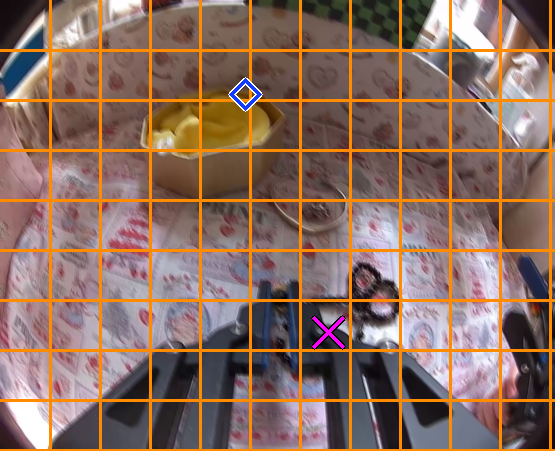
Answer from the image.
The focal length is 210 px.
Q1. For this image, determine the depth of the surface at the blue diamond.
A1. 7.3 in

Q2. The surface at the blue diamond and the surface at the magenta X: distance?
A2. 8.6 in

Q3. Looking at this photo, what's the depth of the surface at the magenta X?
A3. 2.9 in

